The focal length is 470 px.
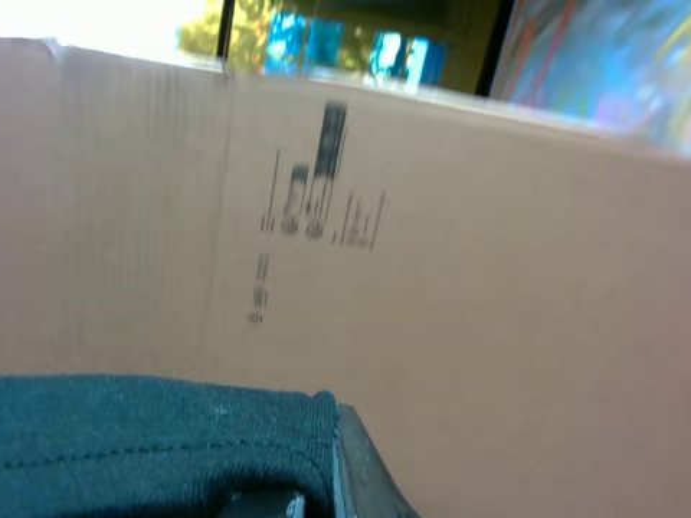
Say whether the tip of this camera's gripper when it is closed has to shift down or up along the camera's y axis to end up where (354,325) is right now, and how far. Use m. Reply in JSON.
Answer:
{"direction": "down", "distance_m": 0.034}

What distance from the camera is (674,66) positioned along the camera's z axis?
0.898 metres

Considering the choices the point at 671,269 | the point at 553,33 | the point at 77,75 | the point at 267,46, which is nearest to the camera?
the point at 77,75

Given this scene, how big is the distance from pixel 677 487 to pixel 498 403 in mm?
230

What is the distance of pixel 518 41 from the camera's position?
6.116 feet

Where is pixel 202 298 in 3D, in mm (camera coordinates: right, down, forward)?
(-146, 40, 468)

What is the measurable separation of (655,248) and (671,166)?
77 millimetres

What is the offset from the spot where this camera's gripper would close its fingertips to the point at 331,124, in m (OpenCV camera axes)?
(-0.007, -0.156, 0.327)

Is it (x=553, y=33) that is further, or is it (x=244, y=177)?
(x=553, y=33)

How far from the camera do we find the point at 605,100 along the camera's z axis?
112.0 cm

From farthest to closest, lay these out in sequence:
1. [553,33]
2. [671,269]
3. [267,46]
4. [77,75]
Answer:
[267,46]
[553,33]
[671,269]
[77,75]

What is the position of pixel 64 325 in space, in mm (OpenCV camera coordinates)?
(-288, 69, 459)

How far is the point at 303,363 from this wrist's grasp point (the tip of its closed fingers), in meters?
0.407

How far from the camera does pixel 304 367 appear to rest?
0.494 m

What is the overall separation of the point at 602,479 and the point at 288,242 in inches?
17.23

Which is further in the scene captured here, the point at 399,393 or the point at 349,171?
the point at 399,393

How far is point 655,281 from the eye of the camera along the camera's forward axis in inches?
18.56

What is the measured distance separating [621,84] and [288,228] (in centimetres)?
97.2

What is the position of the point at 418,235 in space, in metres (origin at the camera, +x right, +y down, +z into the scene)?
(0.069, -0.023, 0.453)

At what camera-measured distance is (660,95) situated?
0.923 m

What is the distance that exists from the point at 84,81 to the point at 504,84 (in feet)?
6.130

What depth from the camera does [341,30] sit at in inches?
86.43

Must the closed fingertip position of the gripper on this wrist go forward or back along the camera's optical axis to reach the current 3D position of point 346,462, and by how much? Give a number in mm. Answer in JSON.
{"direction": "back", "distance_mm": 28}

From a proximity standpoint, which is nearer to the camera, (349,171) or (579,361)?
(349,171)

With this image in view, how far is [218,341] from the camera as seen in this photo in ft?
1.582

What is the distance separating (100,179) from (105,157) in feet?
0.069

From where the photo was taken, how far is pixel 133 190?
1.408 ft
